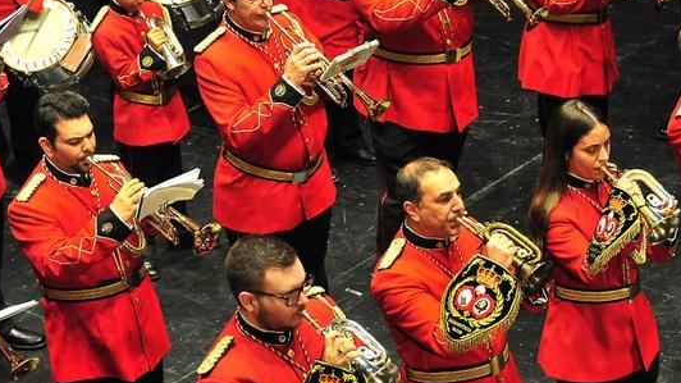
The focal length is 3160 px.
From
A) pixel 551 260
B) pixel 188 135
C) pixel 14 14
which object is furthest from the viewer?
pixel 188 135

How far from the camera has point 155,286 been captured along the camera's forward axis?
14980 mm

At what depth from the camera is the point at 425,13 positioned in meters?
13.1

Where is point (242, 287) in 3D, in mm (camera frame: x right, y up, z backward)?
(-279, -274, -9009)

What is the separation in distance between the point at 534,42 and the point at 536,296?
499 centimetres

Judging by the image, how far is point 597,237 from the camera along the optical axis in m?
10.4

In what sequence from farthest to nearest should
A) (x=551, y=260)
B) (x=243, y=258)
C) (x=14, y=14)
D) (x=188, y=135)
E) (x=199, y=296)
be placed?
(x=188, y=135) → (x=199, y=296) → (x=14, y=14) → (x=551, y=260) → (x=243, y=258)

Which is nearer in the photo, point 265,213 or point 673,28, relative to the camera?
point 265,213

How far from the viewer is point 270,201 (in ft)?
41.9

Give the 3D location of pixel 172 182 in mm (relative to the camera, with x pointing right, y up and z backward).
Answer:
(-558, 30, -10489)

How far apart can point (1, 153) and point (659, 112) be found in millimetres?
3583

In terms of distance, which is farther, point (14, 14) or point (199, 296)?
point (199, 296)

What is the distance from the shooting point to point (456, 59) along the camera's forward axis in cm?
1389

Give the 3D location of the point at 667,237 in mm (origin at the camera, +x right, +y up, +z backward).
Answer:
(1082, -152, -10426)

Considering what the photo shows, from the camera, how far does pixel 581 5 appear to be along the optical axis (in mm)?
14225

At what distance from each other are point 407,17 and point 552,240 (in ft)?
8.83

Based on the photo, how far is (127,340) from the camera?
1145 cm

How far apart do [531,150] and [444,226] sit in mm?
6958

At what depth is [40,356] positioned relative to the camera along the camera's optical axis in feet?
46.7

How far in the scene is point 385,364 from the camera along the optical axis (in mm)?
8988

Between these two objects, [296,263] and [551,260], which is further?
[551,260]

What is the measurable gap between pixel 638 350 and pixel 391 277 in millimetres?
1357

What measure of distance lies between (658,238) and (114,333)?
213 cm
